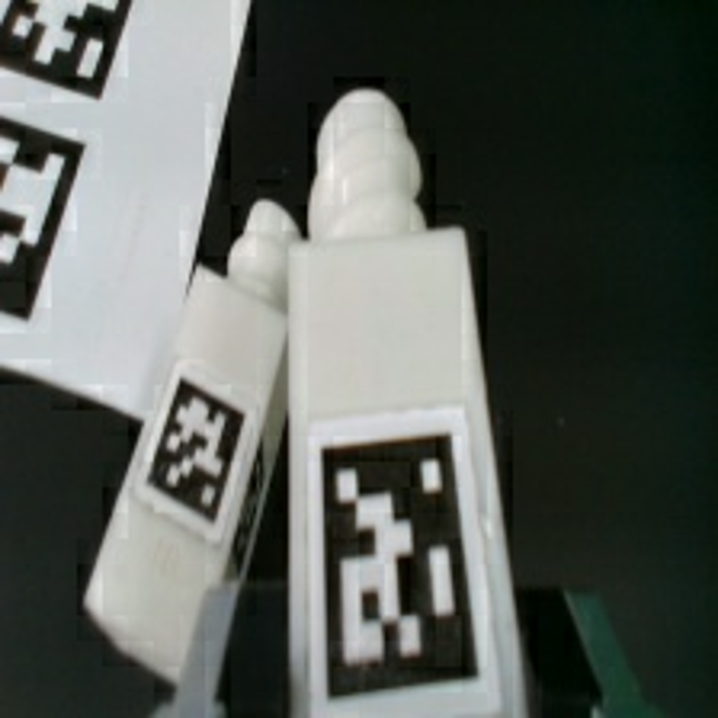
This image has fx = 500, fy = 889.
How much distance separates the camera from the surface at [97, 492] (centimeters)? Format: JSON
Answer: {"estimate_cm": 16.0}
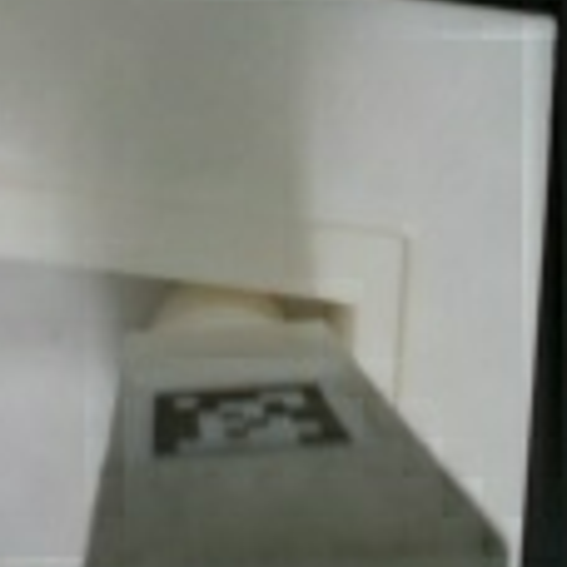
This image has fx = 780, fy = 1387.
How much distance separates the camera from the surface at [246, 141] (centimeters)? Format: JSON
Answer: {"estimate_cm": 11.7}
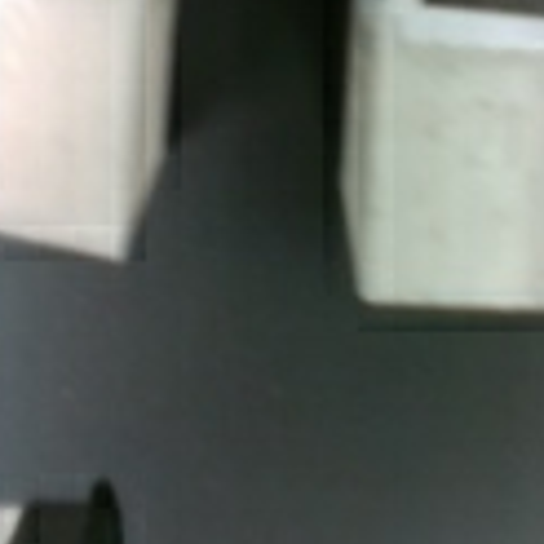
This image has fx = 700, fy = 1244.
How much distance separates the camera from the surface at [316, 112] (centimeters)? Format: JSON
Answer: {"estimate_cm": 11.3}
